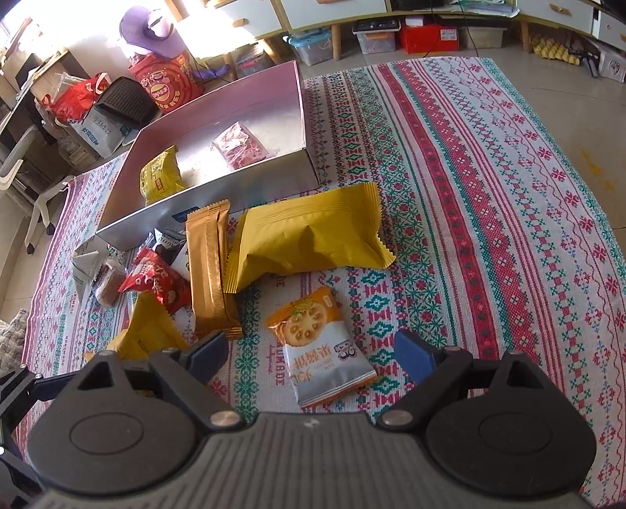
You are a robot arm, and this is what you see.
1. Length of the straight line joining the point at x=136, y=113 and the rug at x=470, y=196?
151.3 cm or so.
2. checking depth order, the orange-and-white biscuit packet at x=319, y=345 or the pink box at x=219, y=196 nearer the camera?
The closer one is the orange-and-white biscuit packet.
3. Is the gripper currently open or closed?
The gripper is open.
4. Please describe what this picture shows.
The picture shows a black gripper with blue tips above a colourful patterned cloth, on which lie several snack packets beside an open box with a pink interior, with containers and bags in the background.
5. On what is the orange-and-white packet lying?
The orange-and-white packet is lying on a patterned cloth.
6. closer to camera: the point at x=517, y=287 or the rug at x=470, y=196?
Closer: the point at x=517, y=287
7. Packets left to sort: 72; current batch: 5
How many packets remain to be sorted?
There are 72 packets left to sort.
